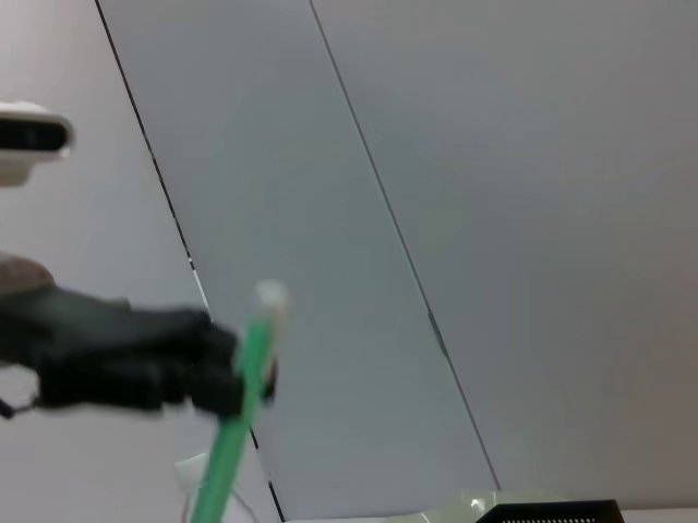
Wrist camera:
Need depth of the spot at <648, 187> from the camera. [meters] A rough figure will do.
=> Around 0.50 m.
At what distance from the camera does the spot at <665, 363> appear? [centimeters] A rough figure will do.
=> Maybe 52 cm.
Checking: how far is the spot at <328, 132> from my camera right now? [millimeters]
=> I'd estimate 718 mm.
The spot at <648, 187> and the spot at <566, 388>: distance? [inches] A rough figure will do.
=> I get 8 in.
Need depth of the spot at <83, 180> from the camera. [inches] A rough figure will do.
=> About 36 in from the camera.
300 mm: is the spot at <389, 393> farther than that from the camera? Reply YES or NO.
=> YES.
